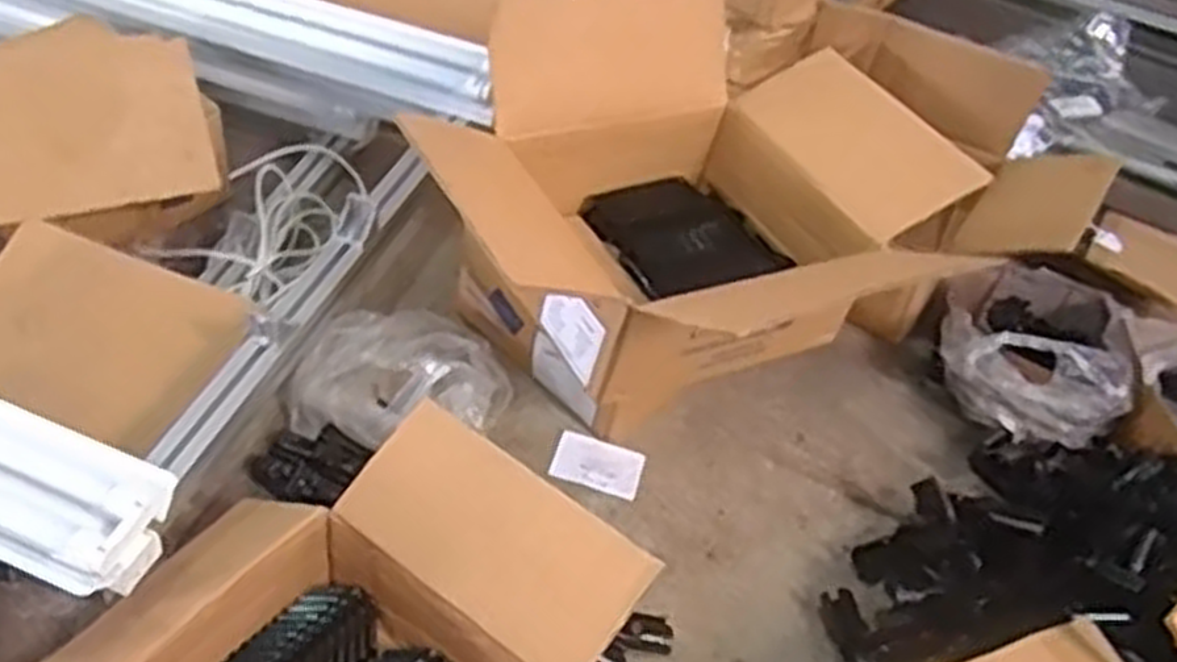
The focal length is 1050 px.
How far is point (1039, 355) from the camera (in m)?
1.156
